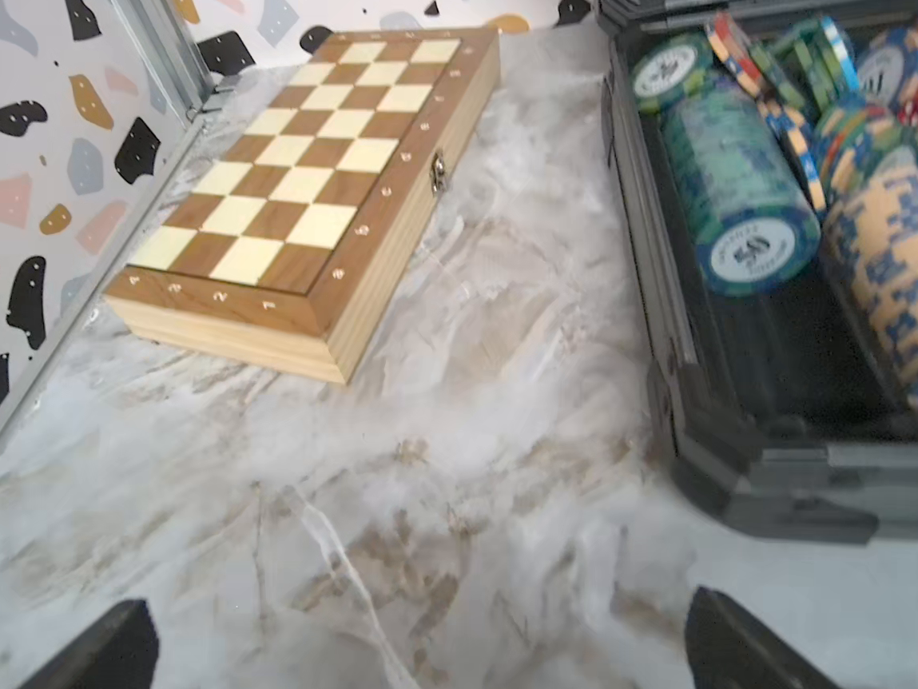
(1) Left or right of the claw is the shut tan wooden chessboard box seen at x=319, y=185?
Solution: Left.
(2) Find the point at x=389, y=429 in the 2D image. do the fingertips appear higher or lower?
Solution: Lower.
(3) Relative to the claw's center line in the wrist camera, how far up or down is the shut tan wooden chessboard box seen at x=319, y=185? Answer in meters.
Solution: Up: 0.024 m.
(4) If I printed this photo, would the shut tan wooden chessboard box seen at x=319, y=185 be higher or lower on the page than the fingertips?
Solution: Higher.
